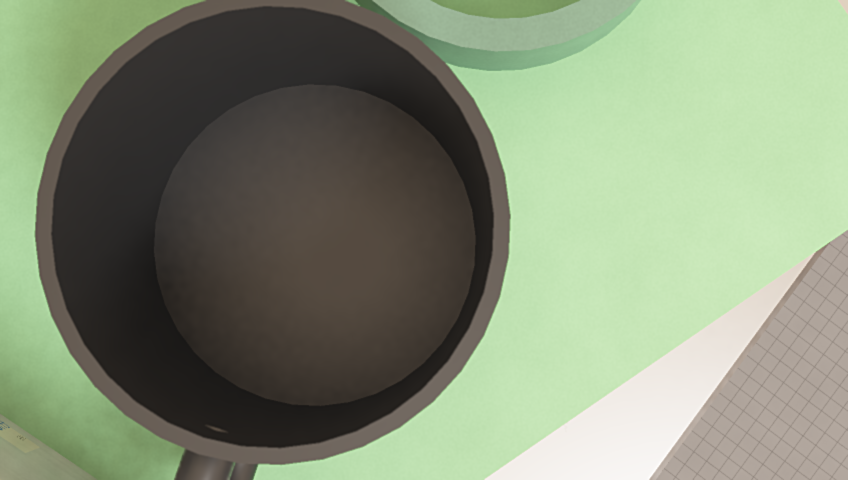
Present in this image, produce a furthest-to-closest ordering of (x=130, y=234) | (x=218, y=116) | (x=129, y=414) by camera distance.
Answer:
(x=218, y=116) > (x=130, y=234) > (x=129, y=414)

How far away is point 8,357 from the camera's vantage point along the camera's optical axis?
29.0cm

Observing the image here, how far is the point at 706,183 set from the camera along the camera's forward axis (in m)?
0.292

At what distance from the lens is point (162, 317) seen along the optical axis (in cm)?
27.7

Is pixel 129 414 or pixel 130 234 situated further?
pixel 130 234

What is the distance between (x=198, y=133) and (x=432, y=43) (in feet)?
0.205

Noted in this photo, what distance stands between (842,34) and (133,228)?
18.2 cm

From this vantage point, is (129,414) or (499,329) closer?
(129,414)

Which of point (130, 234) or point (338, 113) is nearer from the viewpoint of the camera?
point (130, 234)

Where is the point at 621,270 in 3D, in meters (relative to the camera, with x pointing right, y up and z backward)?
(0.050, -0.008, -0.291)

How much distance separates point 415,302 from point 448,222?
0.84 inches

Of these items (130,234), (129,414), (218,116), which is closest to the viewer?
(129,414)

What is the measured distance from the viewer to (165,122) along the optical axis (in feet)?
0.845

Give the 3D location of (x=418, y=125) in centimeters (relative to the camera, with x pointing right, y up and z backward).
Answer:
(-0.1, 2.9, -28.9)

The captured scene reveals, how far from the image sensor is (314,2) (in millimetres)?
210

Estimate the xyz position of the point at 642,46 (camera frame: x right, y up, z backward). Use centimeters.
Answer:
(5.5, 4.9, -29.4)

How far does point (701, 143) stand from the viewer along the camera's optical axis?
29.2 centimetres

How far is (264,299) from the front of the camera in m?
0.287

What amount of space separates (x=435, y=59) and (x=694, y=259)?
111 millimetres

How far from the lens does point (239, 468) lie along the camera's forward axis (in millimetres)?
264

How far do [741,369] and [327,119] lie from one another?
72.6 cm

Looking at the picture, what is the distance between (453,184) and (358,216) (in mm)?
25

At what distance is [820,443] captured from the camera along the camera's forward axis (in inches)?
37.02
